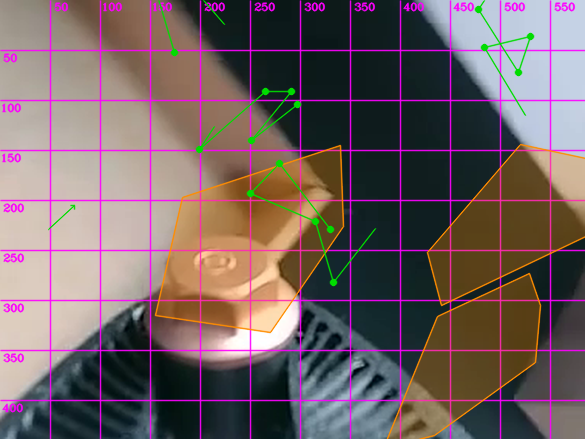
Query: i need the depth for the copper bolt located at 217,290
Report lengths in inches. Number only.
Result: 4.0
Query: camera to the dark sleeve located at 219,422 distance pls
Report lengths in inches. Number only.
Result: 4.2
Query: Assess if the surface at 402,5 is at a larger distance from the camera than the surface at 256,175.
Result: Yes.
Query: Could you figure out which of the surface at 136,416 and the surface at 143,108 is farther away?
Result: surface at 143,108
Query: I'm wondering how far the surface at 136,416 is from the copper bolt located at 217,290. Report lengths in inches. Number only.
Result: 0.8
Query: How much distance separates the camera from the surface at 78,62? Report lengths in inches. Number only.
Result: 9.9
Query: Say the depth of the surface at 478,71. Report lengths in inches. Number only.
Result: 14.2
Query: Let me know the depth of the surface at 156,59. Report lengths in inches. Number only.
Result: 10.2
